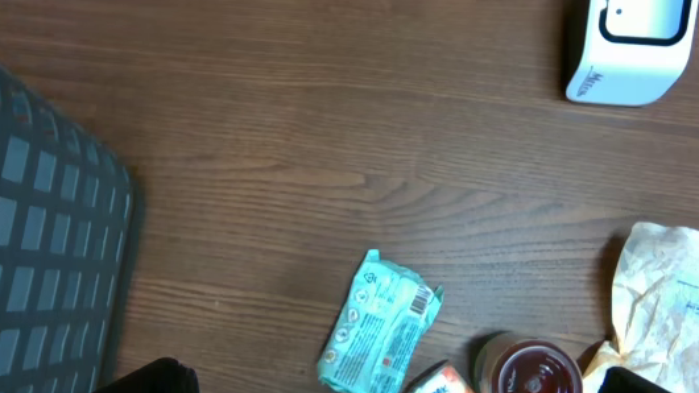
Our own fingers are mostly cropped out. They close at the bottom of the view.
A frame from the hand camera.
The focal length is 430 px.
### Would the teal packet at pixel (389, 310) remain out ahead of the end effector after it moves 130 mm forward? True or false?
True

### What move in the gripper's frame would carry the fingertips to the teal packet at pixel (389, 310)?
Left by 3 mm; down by 146 mm; forward by 229 mm

